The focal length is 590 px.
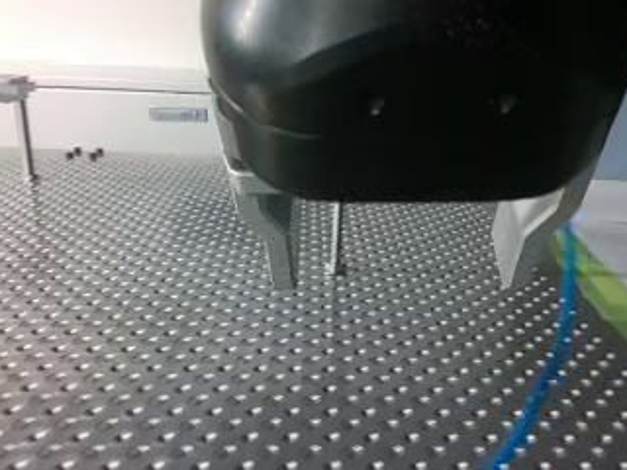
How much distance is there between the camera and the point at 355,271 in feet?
1.604

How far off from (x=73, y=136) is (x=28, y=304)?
0.964m

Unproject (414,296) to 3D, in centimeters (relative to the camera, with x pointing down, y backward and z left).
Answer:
(4.7, -44.5, -7.6)

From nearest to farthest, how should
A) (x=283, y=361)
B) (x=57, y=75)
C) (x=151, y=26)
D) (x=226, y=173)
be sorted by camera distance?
1. (x=283, y=361)
2. (x=226, y=173)
3. (x=57, y=75)
4. (x=151, y=26)

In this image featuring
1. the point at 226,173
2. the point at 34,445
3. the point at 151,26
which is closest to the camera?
the point at 34,445

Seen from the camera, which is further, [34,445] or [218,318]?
[218,318]

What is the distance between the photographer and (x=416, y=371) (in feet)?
1.142

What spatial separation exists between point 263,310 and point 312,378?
9.0 centimetres

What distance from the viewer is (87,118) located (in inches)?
50.66

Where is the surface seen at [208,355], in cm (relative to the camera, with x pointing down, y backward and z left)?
(7.3, -36.1, 6.3)

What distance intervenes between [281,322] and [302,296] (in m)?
0.043

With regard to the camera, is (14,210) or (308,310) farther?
(14,210)

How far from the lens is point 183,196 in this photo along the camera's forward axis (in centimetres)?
66.6

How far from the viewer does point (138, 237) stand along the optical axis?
54.5cm

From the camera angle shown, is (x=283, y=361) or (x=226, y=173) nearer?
(x=283, y=361)

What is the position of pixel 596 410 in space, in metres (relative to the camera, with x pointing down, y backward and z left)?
(0.096, -0.316, -0.155)

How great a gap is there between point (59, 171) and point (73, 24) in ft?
2.885

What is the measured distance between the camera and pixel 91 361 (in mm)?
352

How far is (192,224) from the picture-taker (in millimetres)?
584

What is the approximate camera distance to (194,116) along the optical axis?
1277 mm

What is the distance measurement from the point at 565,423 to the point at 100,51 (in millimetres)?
1453

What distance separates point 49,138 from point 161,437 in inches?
45.52

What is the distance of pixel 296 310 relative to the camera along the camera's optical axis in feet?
1.377
